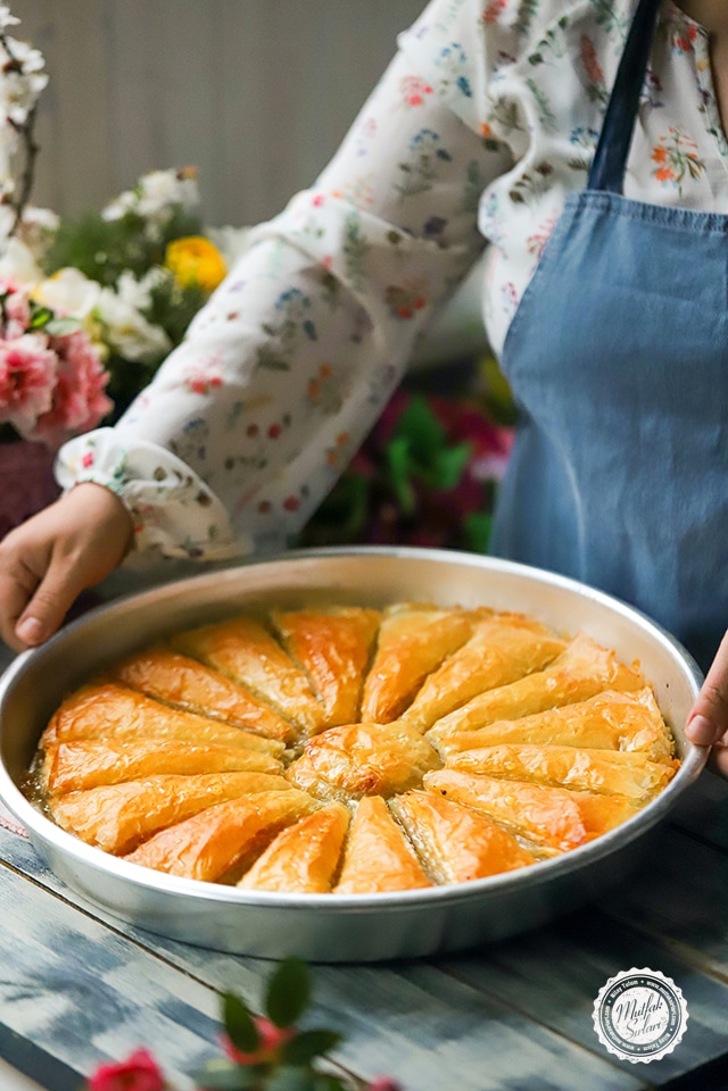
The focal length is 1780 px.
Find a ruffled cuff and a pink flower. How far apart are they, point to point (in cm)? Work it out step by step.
Ruffled cuff: at (154, 494), depth ≈ 108.0 cm
Pink flower: at (74, 391), depth ≈ 114.0 cm
Gap in the image plane ≈ 8.9 cm
Depth gap = 114.0 − 108.0 = 6.0 cm
Total distance = √(gap in the image plane² + depth gap²) = √(8.9² + 6.0²) = 10.7 cm
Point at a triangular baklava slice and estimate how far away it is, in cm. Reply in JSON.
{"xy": [143, 723], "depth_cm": 99.9}
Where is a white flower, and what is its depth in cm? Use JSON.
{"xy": [157, 196], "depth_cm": 131.3}
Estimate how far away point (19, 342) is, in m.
1.117
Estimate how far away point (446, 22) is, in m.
1.077
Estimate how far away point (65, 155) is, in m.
1.485
